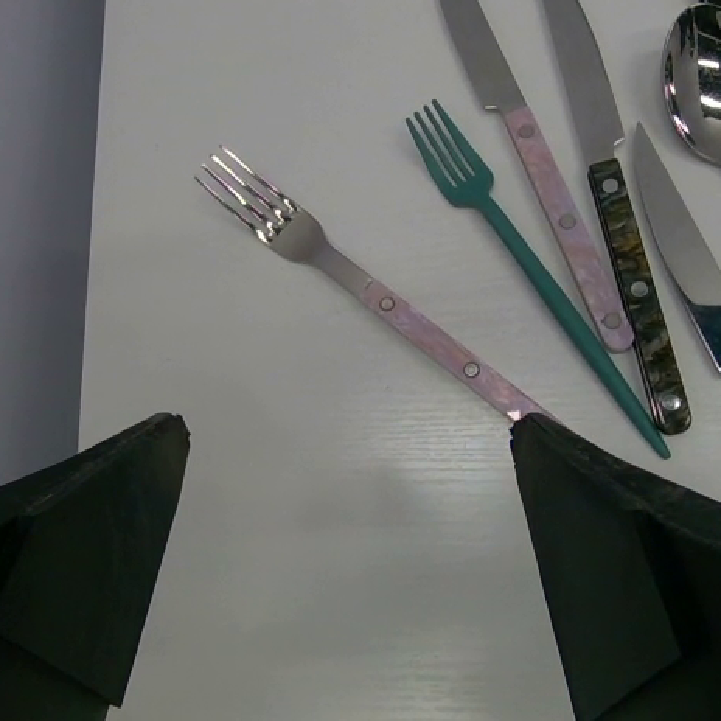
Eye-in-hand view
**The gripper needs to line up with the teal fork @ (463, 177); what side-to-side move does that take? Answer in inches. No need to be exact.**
2 inches to the right

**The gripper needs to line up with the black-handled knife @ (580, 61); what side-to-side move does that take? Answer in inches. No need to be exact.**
4 inches to the right

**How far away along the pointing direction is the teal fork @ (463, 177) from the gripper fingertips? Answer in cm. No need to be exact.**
15 centimeters

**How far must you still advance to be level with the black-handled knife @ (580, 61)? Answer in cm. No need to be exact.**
19 centimeters

